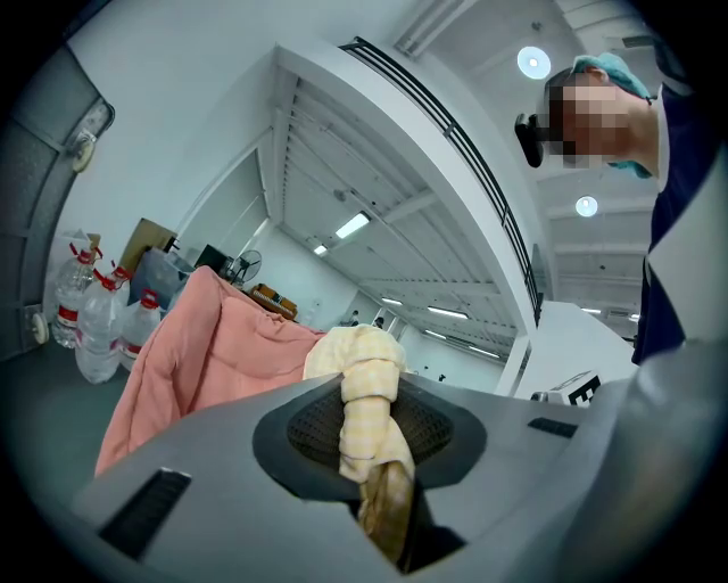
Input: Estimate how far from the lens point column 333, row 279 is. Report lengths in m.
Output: ~5.699 m
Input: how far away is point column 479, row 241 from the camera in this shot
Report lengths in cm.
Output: ~164.4 cm
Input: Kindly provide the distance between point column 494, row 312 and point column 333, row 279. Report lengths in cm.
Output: ~466.1 cm
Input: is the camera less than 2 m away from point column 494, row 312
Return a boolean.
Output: false
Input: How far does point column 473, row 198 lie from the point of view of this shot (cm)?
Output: ~141.1 cm
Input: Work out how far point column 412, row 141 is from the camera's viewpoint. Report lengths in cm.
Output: ~109.0 cm
